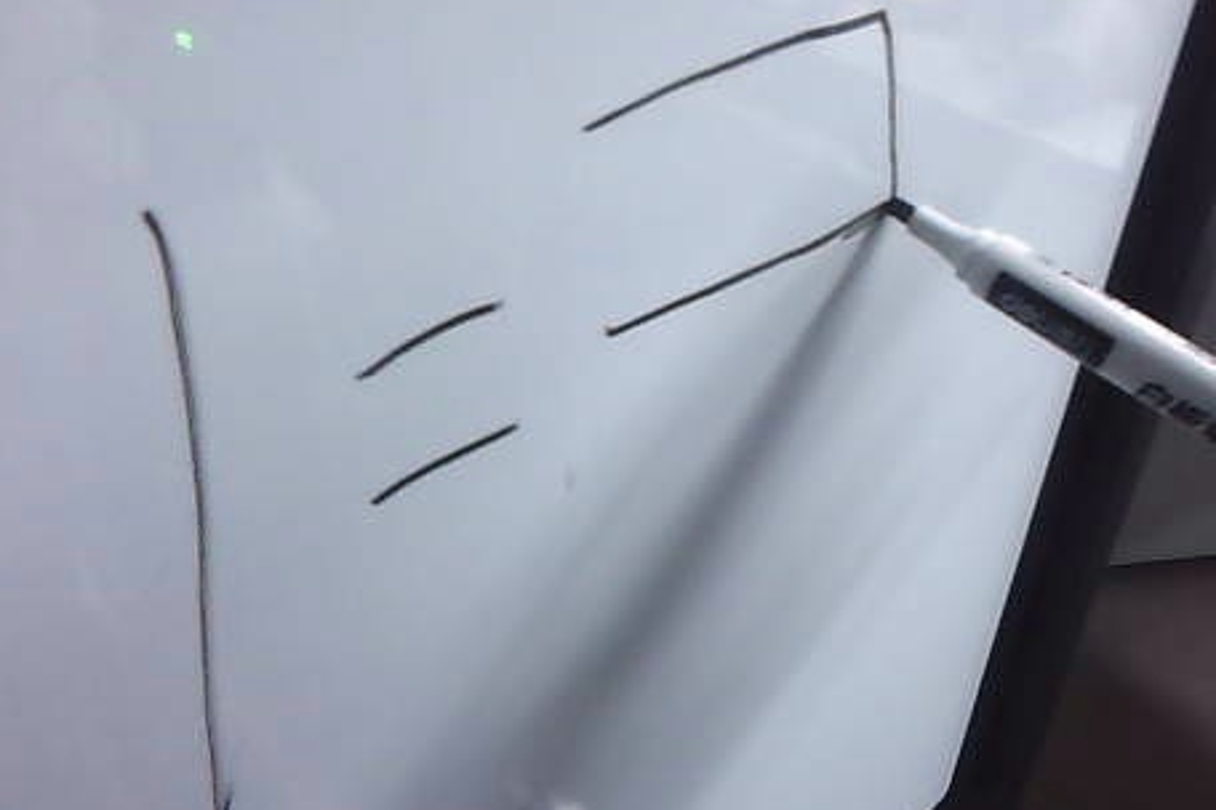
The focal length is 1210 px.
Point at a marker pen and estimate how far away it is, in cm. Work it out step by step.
Pixel: (1086, 323)
Endpoints: (1132, 392), (1169, 330)
Span in pixels = √((1169 - 1132)² + (392 - 330)²) = 72 px
Actual span ≈ 1.5 cm
Distance = focal length · actual span / span in pixels = 1210 · 1.5 / 72 = 25.2 cm
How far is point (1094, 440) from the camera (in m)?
0.412
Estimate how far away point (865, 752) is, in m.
0.441
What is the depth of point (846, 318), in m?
0.289
